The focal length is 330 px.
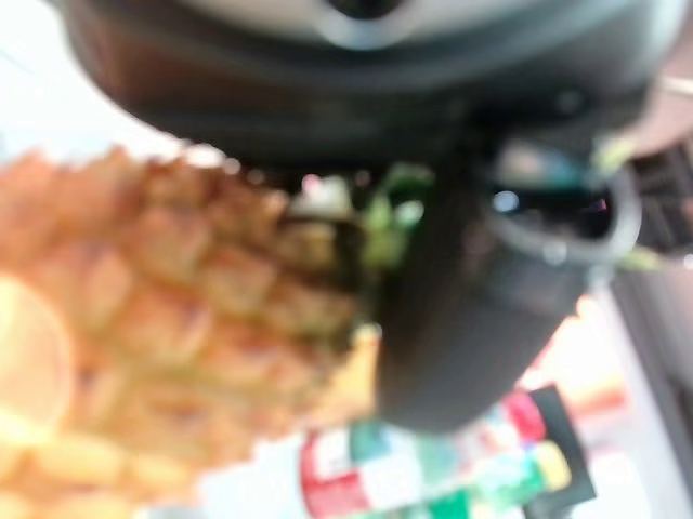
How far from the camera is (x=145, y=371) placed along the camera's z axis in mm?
64

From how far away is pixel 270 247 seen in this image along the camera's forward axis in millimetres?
74

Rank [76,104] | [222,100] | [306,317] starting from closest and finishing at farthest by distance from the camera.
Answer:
[222,100] → [306,317] → [76,104]

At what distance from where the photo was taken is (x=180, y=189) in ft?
0.227

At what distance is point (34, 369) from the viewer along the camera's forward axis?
6.0cm

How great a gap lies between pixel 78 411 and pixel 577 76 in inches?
4.00

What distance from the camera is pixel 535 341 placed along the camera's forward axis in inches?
2.10

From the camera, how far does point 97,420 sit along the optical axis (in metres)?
0.062

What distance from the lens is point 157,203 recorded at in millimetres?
67

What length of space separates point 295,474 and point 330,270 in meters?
0.230

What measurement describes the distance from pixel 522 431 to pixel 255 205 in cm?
25.1

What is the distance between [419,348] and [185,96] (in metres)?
0.057

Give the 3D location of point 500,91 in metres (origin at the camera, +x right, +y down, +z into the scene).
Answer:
(0.021, -0.027, 0.049)

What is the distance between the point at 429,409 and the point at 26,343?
7.8 cm

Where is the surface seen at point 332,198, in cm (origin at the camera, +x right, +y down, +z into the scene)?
(-0.7, -1.9, 8.3)

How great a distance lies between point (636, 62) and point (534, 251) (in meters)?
0.034

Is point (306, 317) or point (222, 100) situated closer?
point (222, 100)

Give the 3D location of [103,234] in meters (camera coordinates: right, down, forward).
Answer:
(-0.049, -0.007, 0.062)

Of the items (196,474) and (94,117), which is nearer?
(196,474)

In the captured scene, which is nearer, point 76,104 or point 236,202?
point 236,202

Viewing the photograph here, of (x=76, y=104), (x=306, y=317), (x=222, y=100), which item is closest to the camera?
(x=222, y=100)

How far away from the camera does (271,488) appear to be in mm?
227

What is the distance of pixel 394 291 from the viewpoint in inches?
2.75
